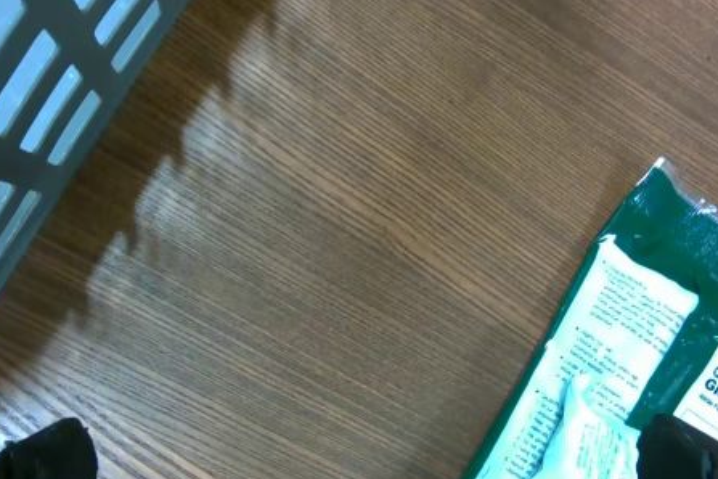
[request] Sideways distance, fingertips to the packet @ column 699, row 325? No need to be exact.
[reply] I'd say 0.16 metres to the right.
[request] How far forward is the packet @ column 699, row 325, measured from the fingertips along where the gripper points? No need to be exact.
[reply] 0.13 metres or so.
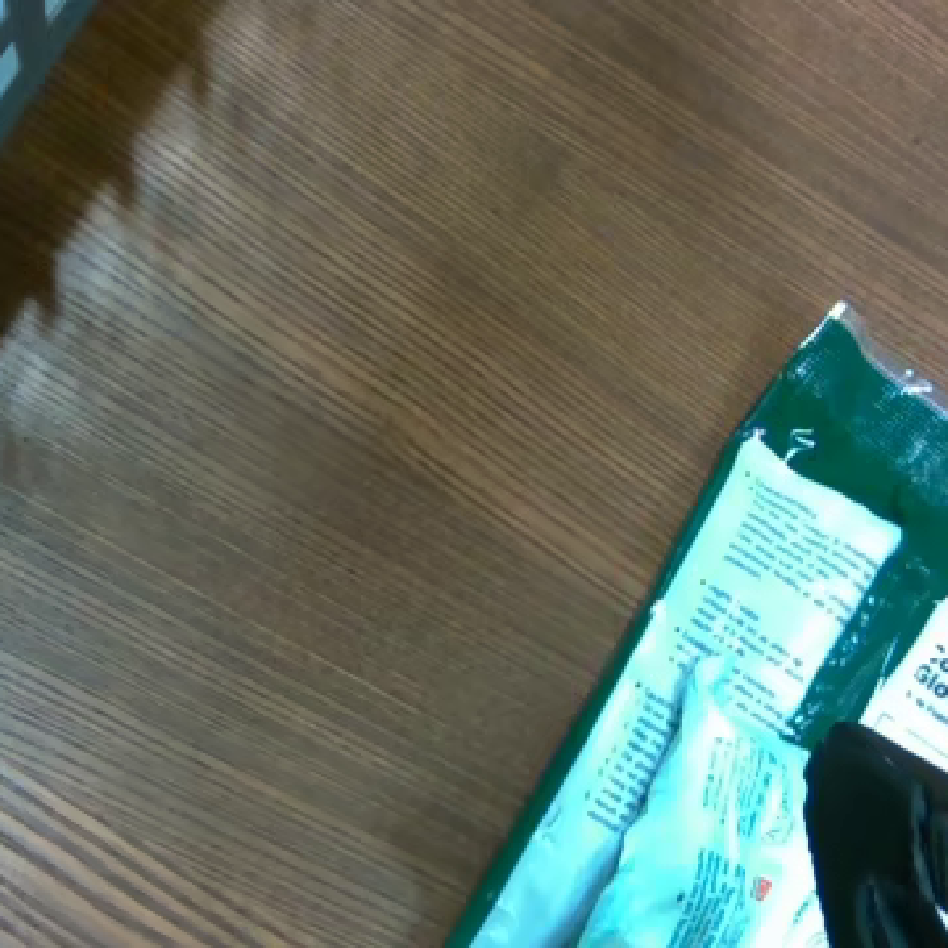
[request] Sideways distance, fingertips to the packet @ column 901, row 580? No need to be exact.
[reply] I'd say 0.15 metres to the right.
[request] How far forward is the packet @ column 901, row 580, measured from the fingertips along where the gripper points? No need to be exact.
[reply] 0.13 metres or so.
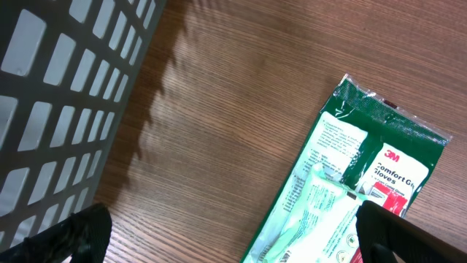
[request] Sideways distance, fingertips to the packet @ column 376, row 147? No need to be exact.
[reply] I'd say 0.15 metres to the right.
[request] How far forward is the packet @ column 376, row 147, measured from the fingertips along where the gripper points? No need to be exact.
[reply] 0.15 metres or so.
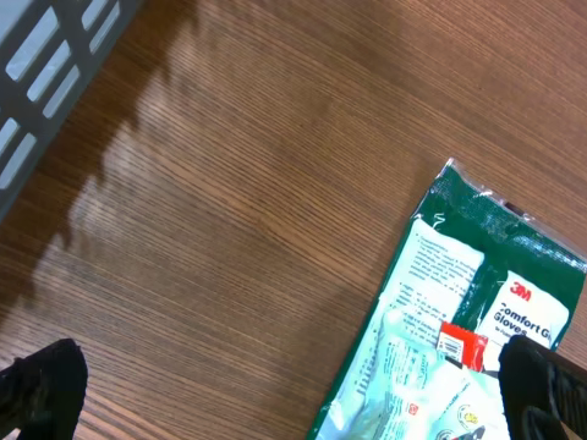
[request] Sideways distance, fingertips to the packet @ column 486, row 274? No need to be exact.
[reply] I'd say 0.13 metres to the right.
[request] How far forward is the packet @ column 486, row 274, measured from the fingertips along where the gripper points? No need to be exact.
[reply] 0.15 metres or so.
